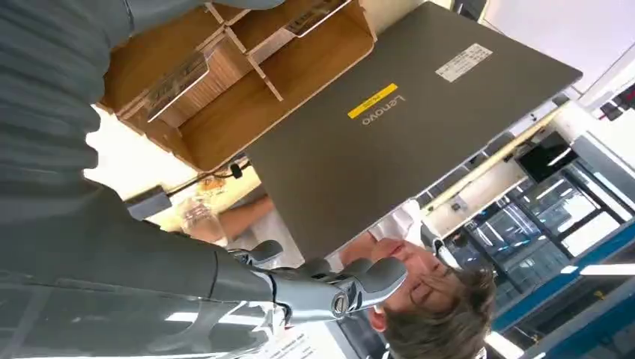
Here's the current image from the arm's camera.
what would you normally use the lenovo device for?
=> it's a laptop, so it's used for computer work like typing and browsing.
what is distance of the box @ (x=248, y=98) to the camera
Report lengths in m. Reply in plain English.
=> The distance between the lens and the box @ (x=248, y=98) is 0.301 meters.
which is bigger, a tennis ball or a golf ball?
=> a tennis ball
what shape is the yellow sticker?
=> a thin rectangle
Estimate the distance that separates the box @ (x=248, y=98) and the point at (x=555, y=191). Report lengths in m. Reply in plain English.
=> The distance from the box @ (x=248, y=98) to the point at (x=555, y=191) is 5.727 meters.
Which one is less deep in the scene, the point at (x=555, y=191) or the point at (x=472, y=200)? Reply in plain English.
=> Checking the point at (x=555, y=191) against the point at (x=472, y=200), the one with less depth is the point at (x=472, y=200).
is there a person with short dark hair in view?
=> yes, there's someone with short dark hair near the bottom.
